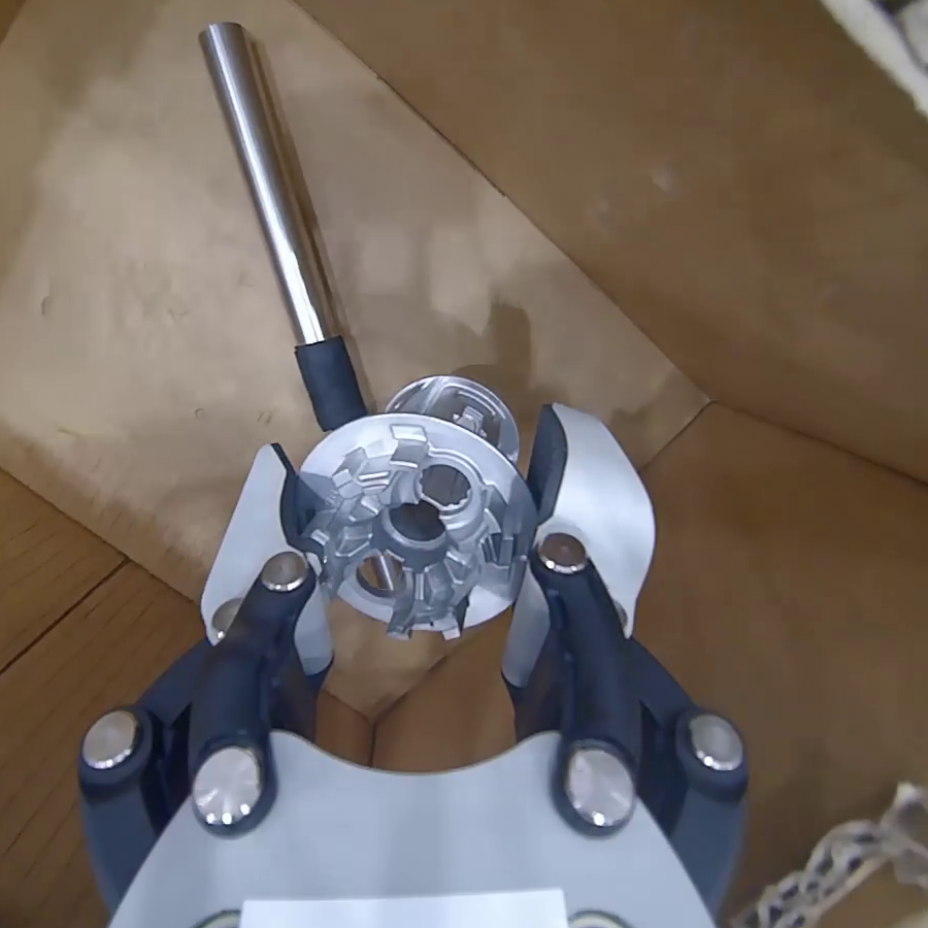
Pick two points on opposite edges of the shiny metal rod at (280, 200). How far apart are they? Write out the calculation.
Physical size ≈ 10.7 cm
Edges: (222, 22), (326, 339)
Size in the image = √((326 − 222)² + (339 − 22)²) = 334 px
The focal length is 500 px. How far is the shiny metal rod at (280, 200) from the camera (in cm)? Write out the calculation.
Distance = focal length × physical size / size in the image = 500 × 10.7 / 334 = 16.0 cm
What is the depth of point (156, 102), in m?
0.171
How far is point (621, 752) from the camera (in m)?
0.062
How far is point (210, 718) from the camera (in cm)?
6.4
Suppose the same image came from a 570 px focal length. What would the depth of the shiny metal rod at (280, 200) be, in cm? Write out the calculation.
Distance = focal length × physical size / size in the image = 570 × 10.7 / 334 = 18.3 cm
